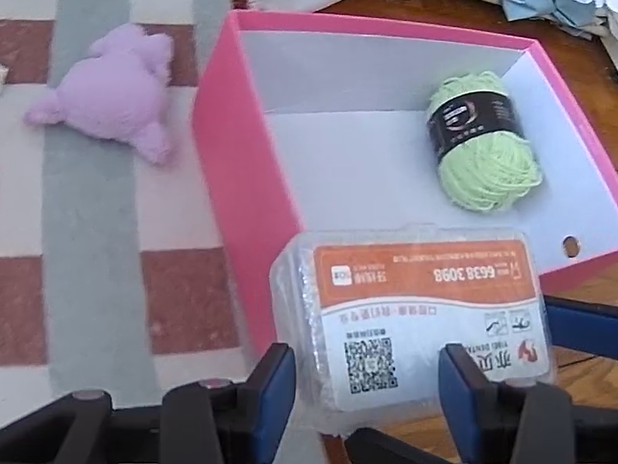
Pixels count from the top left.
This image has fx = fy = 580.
If you stuck a marker halfway between the green yarn ball seen at x=481, y=139 and the purple plush seen at x=117, y=101, which side of the marker would the green yarn ball seen at x=481, y=139 be on, left or right? -> Right
Tapping the green yarn ball seen at x=481, y=139 on its left side as the camera sees it: will that move the green yarn ball seen at x=481, y=139 away from the purple plush seen at x=117, y=101? -> Yes
